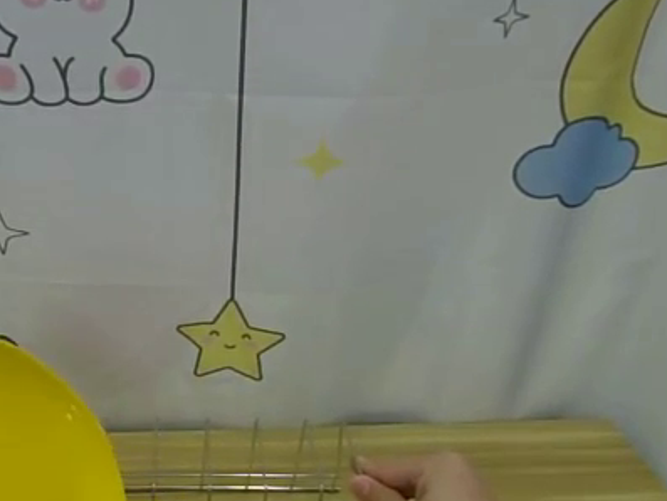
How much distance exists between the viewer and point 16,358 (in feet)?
1.361

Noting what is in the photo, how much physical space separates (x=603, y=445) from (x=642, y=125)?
287 mm

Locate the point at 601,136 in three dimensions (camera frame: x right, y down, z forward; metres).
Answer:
(0.195, -0.090, 0.691)

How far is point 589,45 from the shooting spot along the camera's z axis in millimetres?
653

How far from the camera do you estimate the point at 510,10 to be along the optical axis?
62.2 cm

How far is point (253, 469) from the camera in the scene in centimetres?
62.3

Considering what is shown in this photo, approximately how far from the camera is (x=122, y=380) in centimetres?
69.9

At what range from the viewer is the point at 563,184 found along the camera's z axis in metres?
0.694

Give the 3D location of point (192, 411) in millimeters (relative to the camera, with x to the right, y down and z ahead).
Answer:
(-126, 160, 720)

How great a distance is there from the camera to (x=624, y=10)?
0.650 m

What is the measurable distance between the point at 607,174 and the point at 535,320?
144mm

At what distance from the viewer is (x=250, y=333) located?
687 mm

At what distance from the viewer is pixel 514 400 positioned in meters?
0.795

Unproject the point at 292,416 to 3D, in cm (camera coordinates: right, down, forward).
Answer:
(-3.6, 16.6, 73.4)
